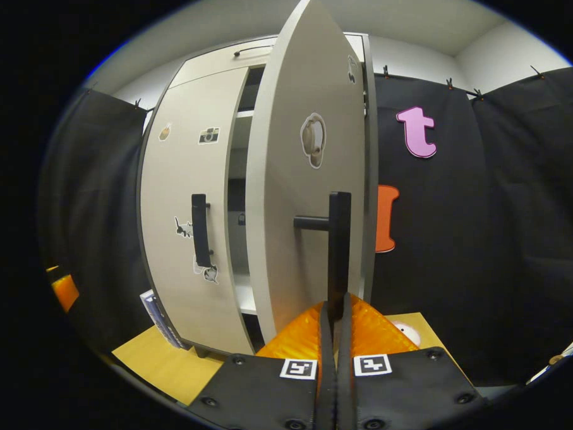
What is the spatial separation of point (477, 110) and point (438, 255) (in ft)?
2.538

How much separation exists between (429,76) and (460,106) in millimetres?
220

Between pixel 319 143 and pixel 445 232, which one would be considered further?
pixel 445 232

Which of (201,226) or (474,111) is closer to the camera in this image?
(201,226)

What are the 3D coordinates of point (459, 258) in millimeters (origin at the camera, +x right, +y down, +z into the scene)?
(594, 179, 500)

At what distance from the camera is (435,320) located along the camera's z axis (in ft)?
1.685

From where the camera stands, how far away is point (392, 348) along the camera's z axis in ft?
0.202

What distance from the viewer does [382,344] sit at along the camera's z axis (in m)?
0.066

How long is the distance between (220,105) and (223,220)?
0.619 feet

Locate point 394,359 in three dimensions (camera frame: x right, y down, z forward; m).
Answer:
(0.036, 0.063, 0.050)

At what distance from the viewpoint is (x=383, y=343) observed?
0.219 ft

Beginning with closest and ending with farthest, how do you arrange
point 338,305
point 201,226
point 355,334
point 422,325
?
point 355,334
point 338,305
point 201,226
point 422,325

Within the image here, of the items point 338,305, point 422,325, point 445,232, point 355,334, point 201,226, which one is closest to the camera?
point 355,334

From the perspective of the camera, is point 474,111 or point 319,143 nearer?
point 319,143

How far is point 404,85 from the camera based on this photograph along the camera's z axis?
1.694 ft

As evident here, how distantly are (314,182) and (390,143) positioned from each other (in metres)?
0.547

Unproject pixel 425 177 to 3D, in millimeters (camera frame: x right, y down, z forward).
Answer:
(430, -139, 516)

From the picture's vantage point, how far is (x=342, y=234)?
0.355 ft

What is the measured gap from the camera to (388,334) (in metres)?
0.073

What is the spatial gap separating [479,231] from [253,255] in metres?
0.805

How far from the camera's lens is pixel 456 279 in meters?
0.503

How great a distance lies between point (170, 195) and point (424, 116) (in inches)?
29.97

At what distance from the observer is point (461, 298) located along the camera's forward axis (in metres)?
0.501
